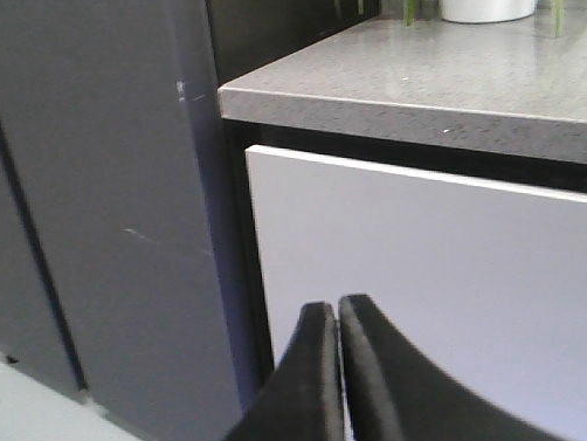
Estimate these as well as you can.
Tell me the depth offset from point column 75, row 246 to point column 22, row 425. It's 29.3 cm deeper.
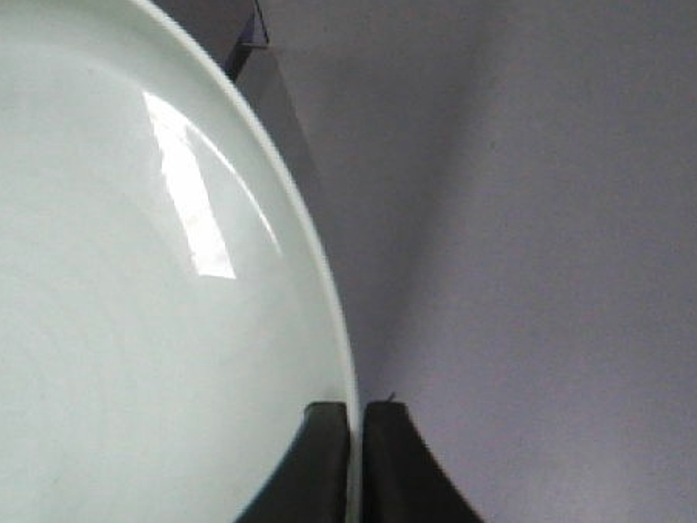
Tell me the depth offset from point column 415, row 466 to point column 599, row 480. It's 87.3 cm deeper.
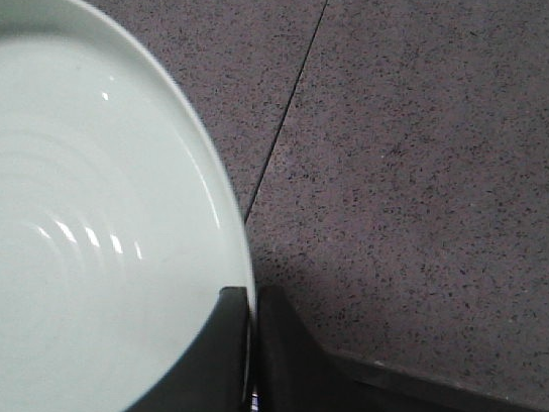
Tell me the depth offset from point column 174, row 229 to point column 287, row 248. It's 15.1 cm deeper.
